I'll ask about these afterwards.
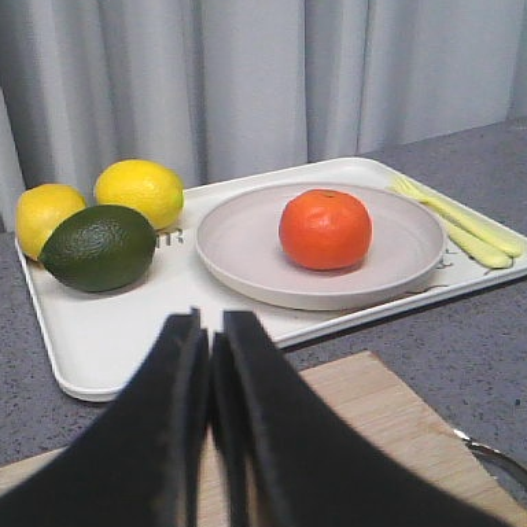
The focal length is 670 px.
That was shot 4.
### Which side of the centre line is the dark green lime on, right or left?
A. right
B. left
B

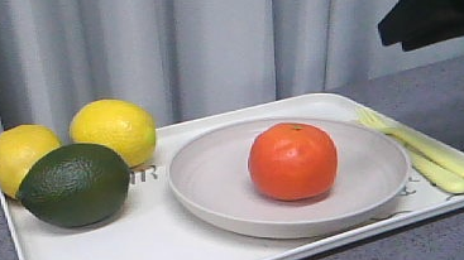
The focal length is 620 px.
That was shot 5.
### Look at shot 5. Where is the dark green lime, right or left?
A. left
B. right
A

